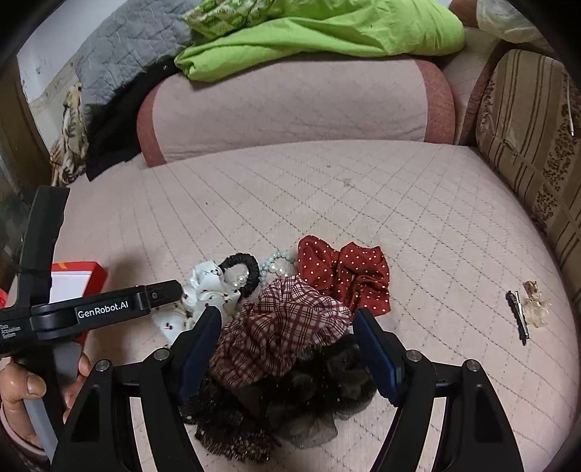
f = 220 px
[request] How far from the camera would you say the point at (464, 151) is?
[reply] 13.6in
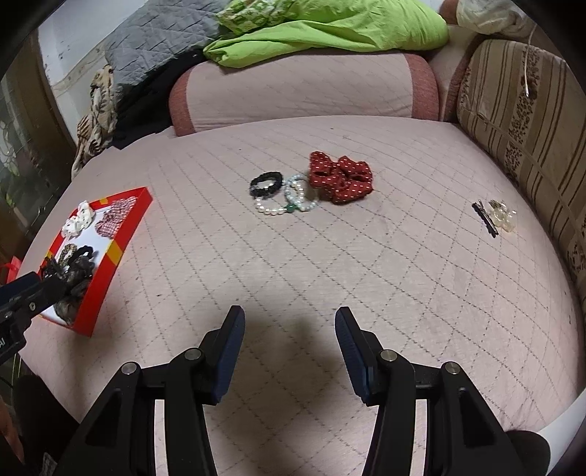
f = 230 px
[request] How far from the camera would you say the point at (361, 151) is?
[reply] 13.6in
